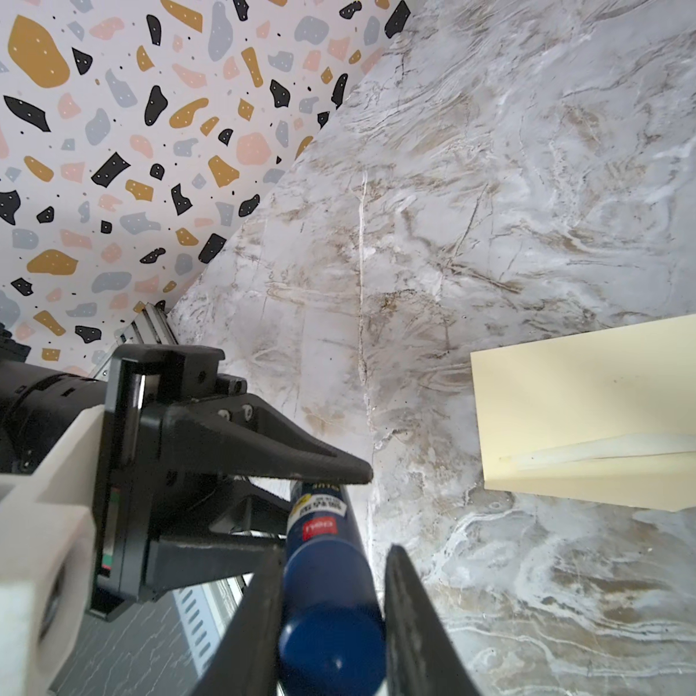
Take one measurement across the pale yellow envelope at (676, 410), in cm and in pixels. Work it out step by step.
Actual size: about 12.9 cm
Edge pixels: (663, 320), (691, 506)
Apparent size = sqrt((691 - 663)^2 + (506 - 320)^2) = 188 px
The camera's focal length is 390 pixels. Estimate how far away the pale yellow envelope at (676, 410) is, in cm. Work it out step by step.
Depth = focal length * actual size / apparent size = 390 * 12.9 / 188 = 26.8 cm
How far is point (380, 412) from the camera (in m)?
0.400
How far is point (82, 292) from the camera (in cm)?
63.6
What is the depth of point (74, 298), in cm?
63.4
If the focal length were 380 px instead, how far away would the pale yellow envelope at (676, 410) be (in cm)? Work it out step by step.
Depth = focal length * actual size / apparent size = 380 * 12.9 / 188 = 26.1 cm
